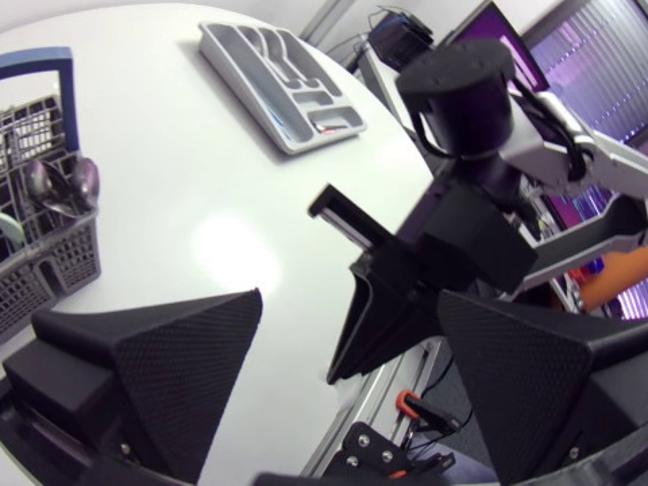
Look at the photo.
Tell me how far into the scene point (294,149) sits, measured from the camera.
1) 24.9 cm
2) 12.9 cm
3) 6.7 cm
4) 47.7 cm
4)
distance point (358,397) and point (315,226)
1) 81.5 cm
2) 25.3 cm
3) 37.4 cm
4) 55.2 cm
2)
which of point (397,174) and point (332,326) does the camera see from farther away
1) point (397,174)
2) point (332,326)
1)
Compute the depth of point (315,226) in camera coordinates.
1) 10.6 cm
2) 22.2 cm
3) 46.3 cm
3)
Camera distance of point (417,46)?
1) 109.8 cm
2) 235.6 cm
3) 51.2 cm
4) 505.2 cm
1)
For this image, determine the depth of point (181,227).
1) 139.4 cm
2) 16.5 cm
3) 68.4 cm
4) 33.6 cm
4)
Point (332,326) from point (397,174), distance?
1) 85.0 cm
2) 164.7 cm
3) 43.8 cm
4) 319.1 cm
3)
